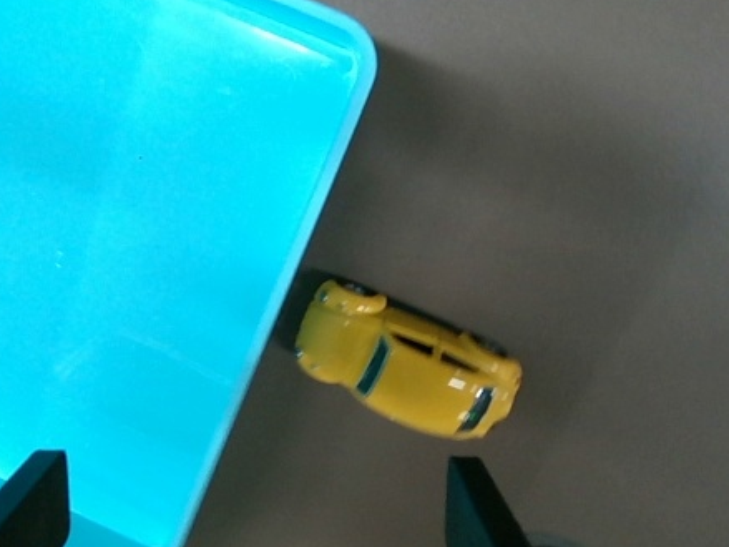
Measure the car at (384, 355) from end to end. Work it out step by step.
Physical span ≈ 10.5 cm
Edges: (302, 321), (510, 409)
Span in the image = √((510 − 302)² + (409 − 321)²) = 226 px
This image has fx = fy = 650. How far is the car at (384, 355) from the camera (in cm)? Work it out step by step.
Distance = focal length × physical span ÷ span in the image = 650 × 10.5 ÷ 226 = 30.2 cm
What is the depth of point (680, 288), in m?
0.288
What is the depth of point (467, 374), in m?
0.285
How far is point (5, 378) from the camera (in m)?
0.362
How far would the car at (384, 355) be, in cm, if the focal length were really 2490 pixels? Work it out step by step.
Distance = focal length × physical span ÷ span in the image = 2490 × 10.5 ÷ 226 = 115.7 cm
